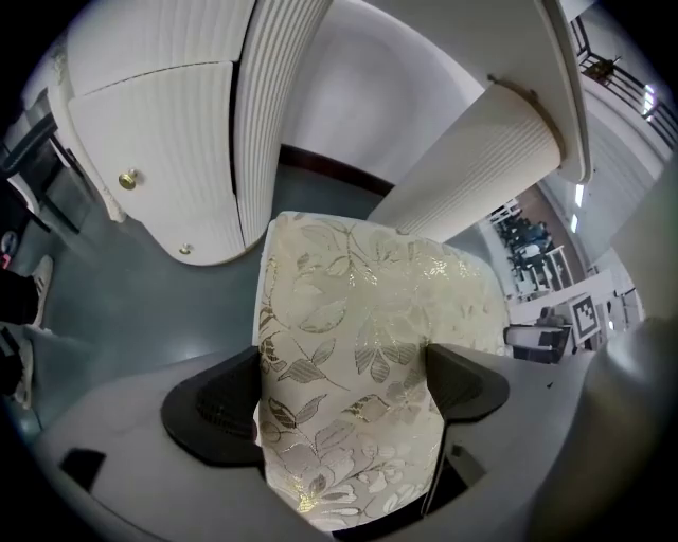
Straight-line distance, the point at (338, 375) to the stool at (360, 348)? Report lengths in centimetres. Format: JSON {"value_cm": 2}
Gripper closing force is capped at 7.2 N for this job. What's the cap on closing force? 7.2 N
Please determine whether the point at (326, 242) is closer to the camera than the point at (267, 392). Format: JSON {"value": false}
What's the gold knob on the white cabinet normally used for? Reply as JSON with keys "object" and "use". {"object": "gold knob", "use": "pulling the cabinet door or drawer open and closed"}
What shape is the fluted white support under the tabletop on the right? It's a cylinder with vertical ridges.
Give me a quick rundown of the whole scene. The gripper is over a cream seat or cushion with a metallic leaf and flower pattern, next to white furniture with ridged fronts. The floor is grey-green, and someone's feet are visible at the left edge. A larger room with ceiling lights and more furniture shows on the right.
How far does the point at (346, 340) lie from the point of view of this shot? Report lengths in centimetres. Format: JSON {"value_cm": 8}
